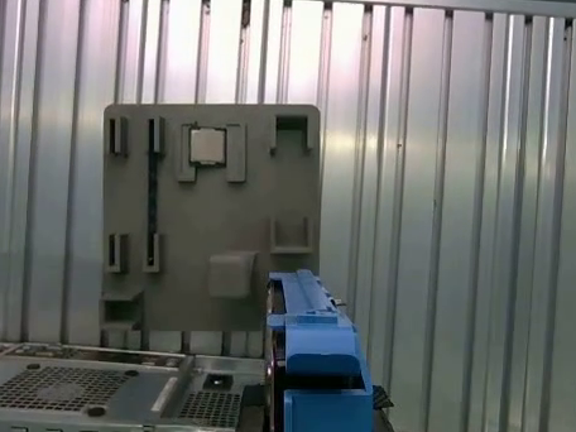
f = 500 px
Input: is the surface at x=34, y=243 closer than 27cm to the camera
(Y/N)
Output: N
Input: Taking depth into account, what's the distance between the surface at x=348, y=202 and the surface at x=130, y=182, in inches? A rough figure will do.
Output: 8
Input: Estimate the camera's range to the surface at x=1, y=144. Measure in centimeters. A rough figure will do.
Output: 48
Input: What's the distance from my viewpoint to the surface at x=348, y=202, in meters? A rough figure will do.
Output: 0.49
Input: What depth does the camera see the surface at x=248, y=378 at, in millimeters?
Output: 465
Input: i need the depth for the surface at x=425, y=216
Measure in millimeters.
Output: 496
